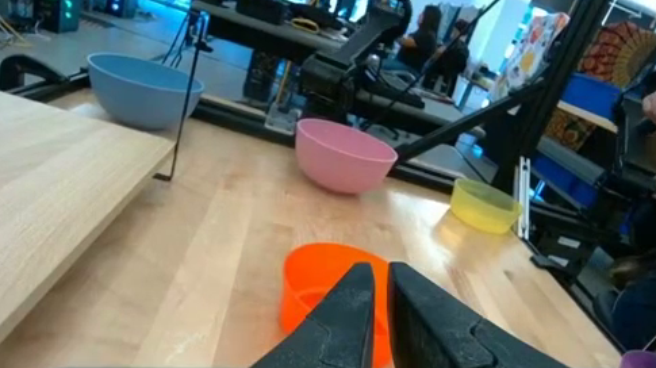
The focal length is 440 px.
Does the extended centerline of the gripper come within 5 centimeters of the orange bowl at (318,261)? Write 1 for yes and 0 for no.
0

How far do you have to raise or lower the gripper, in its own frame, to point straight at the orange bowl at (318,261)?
You'd move 11.5 centimeters down.

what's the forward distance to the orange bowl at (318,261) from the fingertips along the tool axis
24.4 centimeters more.

